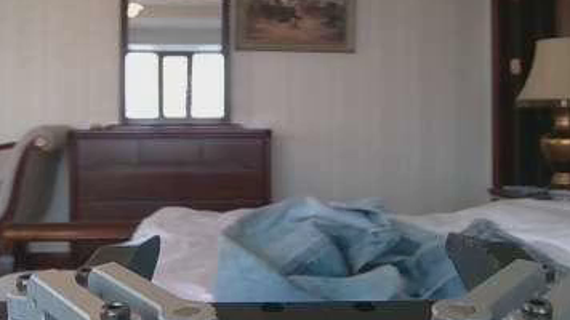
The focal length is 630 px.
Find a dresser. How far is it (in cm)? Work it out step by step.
Position in the image: (128, 170)
Edges: (69, 184), (269, 174)
Span in the image = sqrt((269 - 69)^2 + (184 - 174)^2) = 200 px
Real span ≈ 113.2 cm
Distance = focal length * real span / span in the image = 630 * 113.2 / 200 = 356.6 cm
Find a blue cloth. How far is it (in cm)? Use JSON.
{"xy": [298, 250], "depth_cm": 77.4}
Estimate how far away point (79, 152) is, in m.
3.561
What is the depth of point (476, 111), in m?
4.323
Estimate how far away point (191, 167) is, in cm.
362.8
